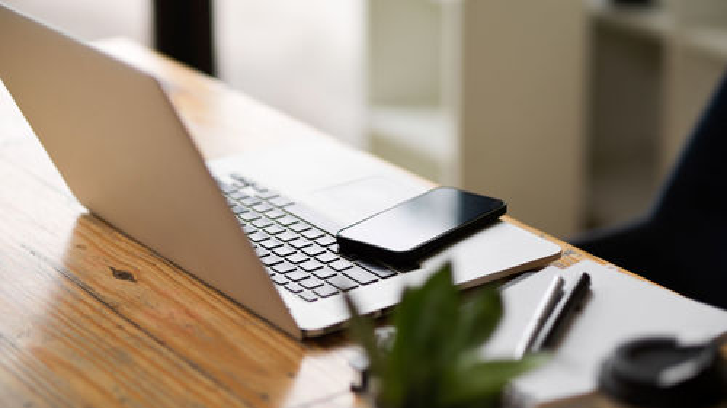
The z-distance from the camera to the green plant leaf near 420,341 is 1.06 metres.
The camera is separated from the laptop trackpad by 1.54 metres.
Along the camera's viewing axis, the spot at 19,28 is 1.40 metres out.
The potted plant has a depth from the camera of 1.06 metres.
Seen from the camera, the black smartphone near 419,225 lies at a depth of 1.41 metres.
The z-distance from the camera to the spot at 181,188 is 1.29 metres.
Judging by eye, the laptop keyboard is 1.42 metres from the camera.
